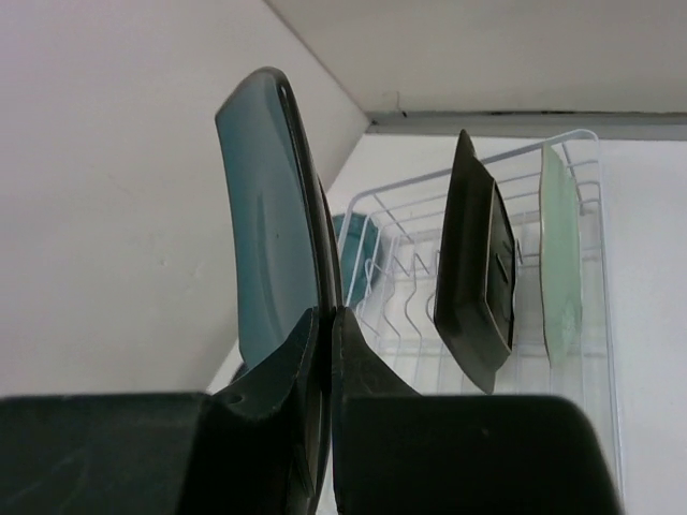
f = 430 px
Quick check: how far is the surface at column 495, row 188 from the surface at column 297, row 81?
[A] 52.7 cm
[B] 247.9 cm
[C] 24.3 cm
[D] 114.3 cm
A
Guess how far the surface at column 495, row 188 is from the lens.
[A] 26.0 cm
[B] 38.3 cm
B
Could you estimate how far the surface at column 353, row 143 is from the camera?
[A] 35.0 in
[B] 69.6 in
A
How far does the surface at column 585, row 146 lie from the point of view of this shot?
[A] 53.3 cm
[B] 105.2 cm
A
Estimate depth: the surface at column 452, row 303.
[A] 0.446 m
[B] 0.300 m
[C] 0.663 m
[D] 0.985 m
B
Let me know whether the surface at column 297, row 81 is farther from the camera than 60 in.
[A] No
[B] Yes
A
